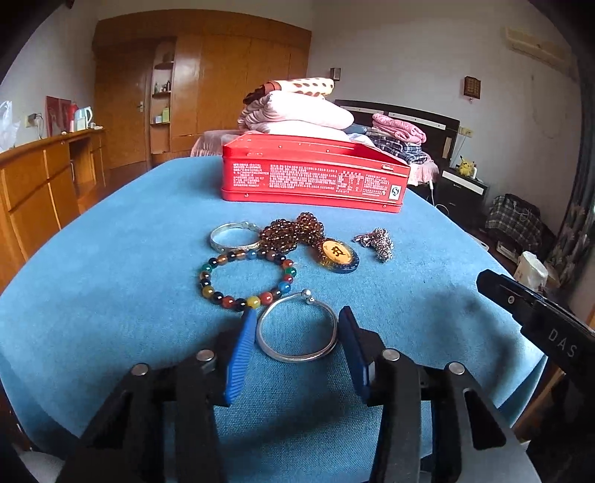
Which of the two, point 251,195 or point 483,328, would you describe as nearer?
point 483,328

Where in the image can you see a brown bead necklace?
(283, 234)

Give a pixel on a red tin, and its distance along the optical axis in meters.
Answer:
(316, 178), 0.262 meters

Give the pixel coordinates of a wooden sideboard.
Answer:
(37, 186)

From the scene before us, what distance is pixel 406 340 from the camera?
0.393 feet

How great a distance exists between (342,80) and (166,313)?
148.22 inches

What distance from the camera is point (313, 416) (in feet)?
0.268

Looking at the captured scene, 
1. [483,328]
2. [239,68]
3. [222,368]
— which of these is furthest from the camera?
[239,68]

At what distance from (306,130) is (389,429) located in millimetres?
1399

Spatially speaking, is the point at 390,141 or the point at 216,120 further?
the point at 216,120

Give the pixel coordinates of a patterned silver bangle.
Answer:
(234, 243)

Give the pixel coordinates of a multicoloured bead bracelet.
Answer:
(208, 286)

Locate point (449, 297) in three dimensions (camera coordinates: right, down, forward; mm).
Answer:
(123, 36, 154)

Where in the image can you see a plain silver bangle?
(298,355)

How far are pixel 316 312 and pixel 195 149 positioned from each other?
2500mm

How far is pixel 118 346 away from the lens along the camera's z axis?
0.090 meters

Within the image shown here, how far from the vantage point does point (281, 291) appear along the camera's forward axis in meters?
0.144

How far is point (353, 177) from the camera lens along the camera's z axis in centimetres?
26.4

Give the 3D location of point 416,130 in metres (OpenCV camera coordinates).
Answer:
(0.965, -0.997, 1.485)

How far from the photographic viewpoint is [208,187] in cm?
30.7

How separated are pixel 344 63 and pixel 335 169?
3.643 metres

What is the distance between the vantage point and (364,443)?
70mm

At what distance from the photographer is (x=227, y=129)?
304.5cm
